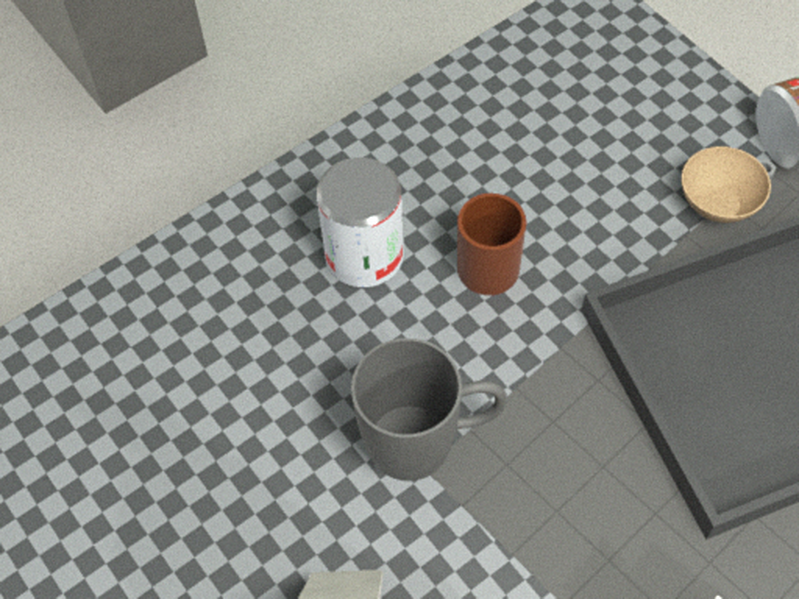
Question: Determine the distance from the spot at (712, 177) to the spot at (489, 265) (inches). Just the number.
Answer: 10.2

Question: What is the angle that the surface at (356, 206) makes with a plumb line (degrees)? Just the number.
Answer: 90

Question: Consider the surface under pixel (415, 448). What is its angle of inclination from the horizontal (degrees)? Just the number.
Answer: 88

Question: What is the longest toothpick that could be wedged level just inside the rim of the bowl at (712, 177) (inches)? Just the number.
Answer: 3.1

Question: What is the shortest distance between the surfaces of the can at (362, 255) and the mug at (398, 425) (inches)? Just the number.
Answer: 4.6

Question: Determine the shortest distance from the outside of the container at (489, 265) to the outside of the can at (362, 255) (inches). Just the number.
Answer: 2.0

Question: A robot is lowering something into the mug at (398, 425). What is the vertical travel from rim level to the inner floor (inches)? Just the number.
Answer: 4.3

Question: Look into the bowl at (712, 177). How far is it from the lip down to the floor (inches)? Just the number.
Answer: 1.4

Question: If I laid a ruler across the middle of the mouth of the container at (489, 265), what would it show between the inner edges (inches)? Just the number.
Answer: 2.1

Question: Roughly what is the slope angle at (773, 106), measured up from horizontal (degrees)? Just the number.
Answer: 90

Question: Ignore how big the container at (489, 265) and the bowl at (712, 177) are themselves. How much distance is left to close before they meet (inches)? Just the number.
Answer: 6.5

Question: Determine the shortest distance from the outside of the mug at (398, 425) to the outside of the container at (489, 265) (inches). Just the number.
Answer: 4.7

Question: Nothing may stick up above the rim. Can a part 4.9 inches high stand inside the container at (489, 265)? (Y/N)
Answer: N

